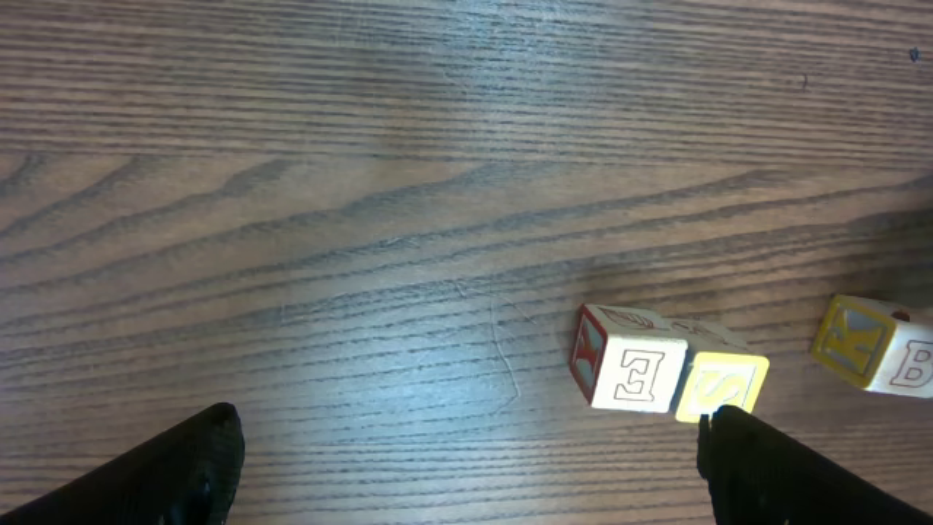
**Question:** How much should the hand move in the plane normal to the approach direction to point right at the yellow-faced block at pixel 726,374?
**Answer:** right by 3.8 inches / down by 1.6 inches

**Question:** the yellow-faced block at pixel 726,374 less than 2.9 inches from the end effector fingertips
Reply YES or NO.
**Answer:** NO

